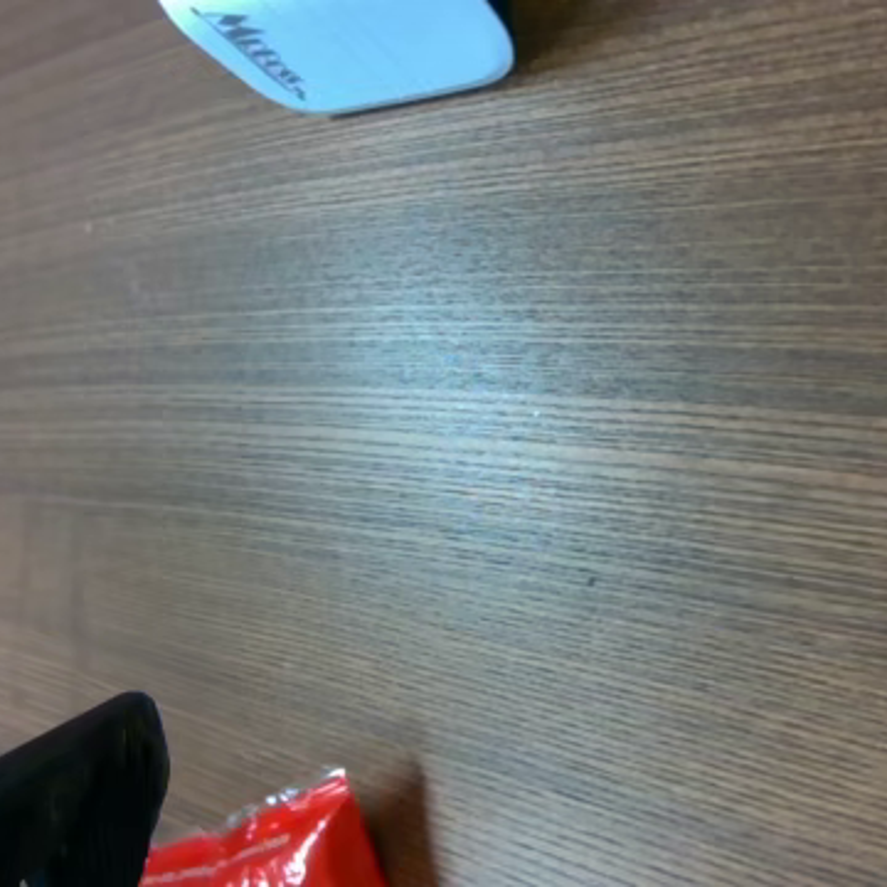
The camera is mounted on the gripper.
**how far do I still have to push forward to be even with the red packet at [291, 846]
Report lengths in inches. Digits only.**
3.1

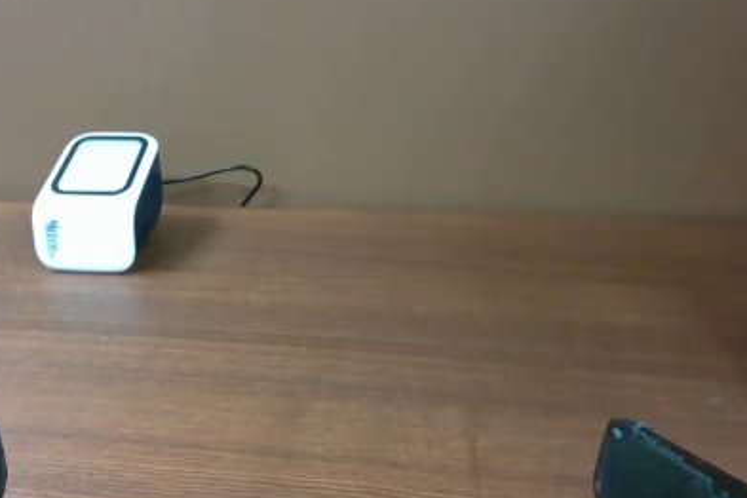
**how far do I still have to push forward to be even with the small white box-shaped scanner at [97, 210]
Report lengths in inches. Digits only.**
15.3

